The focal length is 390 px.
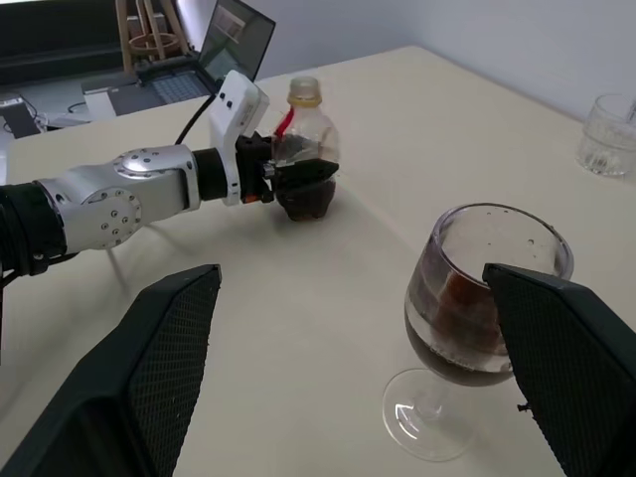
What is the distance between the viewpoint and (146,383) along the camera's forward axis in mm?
62

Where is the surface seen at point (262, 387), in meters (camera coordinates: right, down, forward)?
(-0.038, 0.112, 0.297)

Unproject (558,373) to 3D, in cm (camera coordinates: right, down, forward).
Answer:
(4.7, 2.5, 7.4)

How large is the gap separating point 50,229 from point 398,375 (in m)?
0.281

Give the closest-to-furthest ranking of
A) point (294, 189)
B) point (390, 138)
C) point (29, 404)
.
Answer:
point (29, 404), point (294, 189), point (390, 138)

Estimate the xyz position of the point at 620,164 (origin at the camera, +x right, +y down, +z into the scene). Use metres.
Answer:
(0.377, -0.092, 0.477)

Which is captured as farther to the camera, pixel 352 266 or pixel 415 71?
pixel 415 71

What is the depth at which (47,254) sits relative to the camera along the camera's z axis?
28.8 centimetres

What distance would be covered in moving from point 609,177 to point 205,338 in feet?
1.847

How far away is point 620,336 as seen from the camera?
65 mm

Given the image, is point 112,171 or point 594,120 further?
point 594,120

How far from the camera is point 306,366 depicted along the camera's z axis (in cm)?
30.9

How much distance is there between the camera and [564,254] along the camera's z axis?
0.164m

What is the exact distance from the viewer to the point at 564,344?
7.2 cm

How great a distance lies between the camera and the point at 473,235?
18.5 centimetres

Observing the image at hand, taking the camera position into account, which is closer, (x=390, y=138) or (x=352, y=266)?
(x=352, y=266)

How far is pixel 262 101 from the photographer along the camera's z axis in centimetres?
34.2

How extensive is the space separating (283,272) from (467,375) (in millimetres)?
224

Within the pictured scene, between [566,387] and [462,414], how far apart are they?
238mm

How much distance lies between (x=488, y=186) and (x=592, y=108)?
180 millimetres

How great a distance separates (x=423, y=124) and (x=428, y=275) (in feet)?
1.525

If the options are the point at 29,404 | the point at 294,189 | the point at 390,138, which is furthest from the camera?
the point at 390,138

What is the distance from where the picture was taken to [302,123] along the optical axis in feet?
1.254
